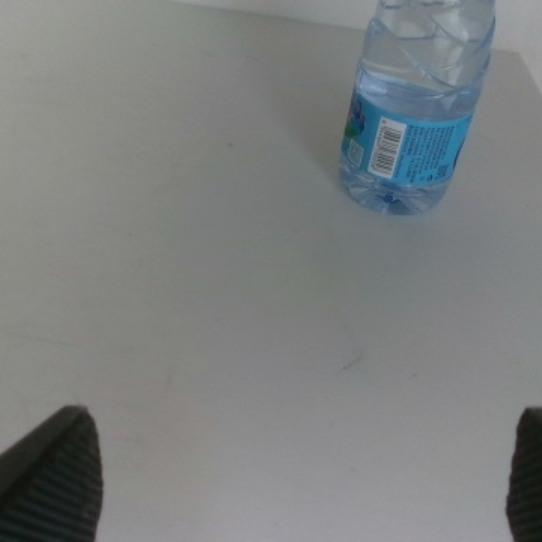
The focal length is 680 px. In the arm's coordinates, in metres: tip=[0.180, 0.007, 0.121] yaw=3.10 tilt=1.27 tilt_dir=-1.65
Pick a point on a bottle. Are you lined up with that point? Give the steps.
Bottle: at (422, 66)
Going straight down, the gripper lands: below the image
Gap right in the image ~ 0.068 m
Gap up in the image ~ 0.251 m
Image right, in the arm's axes = (cos(yaw), sin(yaw)) = (cos(3.10), sin(3.10)) = (-0.999, 0.042)
Image up, in the arm's axes = (-sin(yaw), cos(yaw)) = (-0.042, -0.999)
Move = gap right * image right + gap up * image up = 0.068 * (-0.999, 0.042) + 0.251 * (-0.042, -0.999) = (-0.078, -0.248) m
New position = tip + move = (0.180, 0.007) + (-0.078, -0.248) = (0.102, -0.241) m
Length of the move = sqrt((-0.078)**2 + (-0.248)**2) = 0.260 m
Lined up (within 0.02 m)? 0.260 >= 0.02, so no
